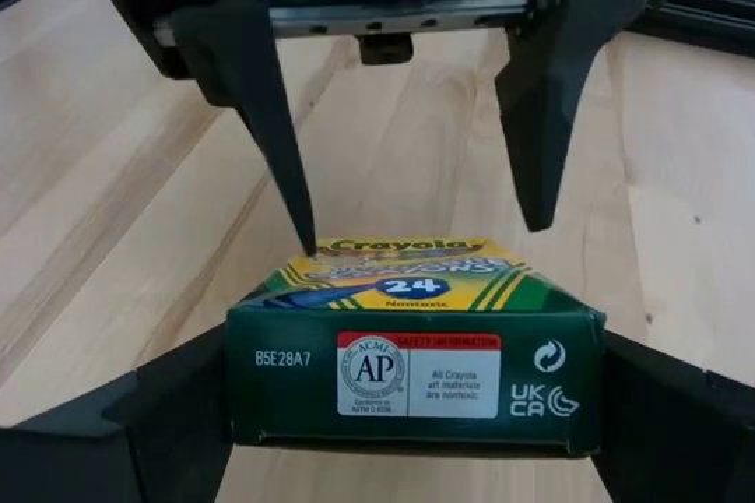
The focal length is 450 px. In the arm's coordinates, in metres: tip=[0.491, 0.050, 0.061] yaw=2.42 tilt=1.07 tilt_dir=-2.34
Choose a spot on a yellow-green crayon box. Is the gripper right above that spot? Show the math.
Yellow-green crayon box: at (407, 343)
Spot straight below the gripper: (399, 330)
Gap right in the image ≈ -0.004 m
Gap up in the image ≈ -0.018 m
Image right, in the arm's axes = (cos(yaw), sin(yaw)) = (cos(2.42), sin(2.42)) = (-0.751, 0.661)
Image up, in the arm's axes = (-sin(yaw), cos(yaw)) = (-0.661, -0.751)
Move = gap right * image right + gap up * image up = -0.004 * (-0.751, 0.661) + (-0.018) * (-0.661, -0.751) = (0.015, 0.011) m
New position = tip + move = (0.491, 0.050) + (0.015, 0.011) = (0.506, 0.061) m
Length of the move = sqrt(0.015^2 + 0.011^2) = 0.019 m
Lined up (within 0.02 m)? 0.019 < 0.02, so yes
